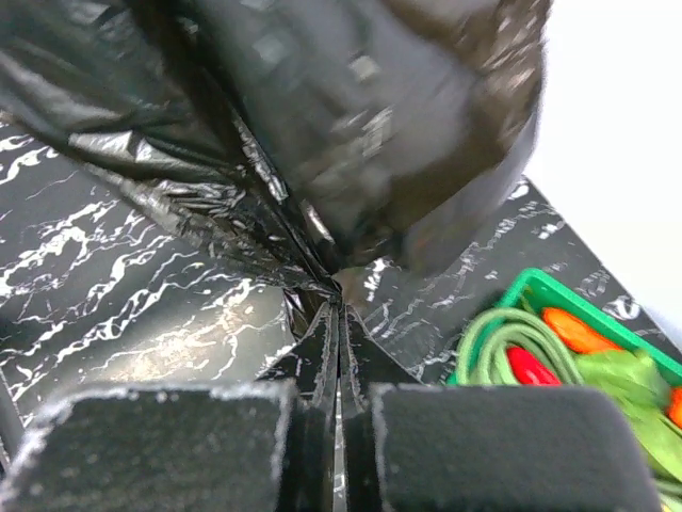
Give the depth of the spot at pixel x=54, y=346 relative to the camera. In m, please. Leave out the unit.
0.511
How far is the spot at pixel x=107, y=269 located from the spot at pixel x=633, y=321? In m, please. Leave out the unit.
0.675
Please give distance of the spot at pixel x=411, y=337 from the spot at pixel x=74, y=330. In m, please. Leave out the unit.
0.421
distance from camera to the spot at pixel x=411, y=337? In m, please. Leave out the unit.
0.514
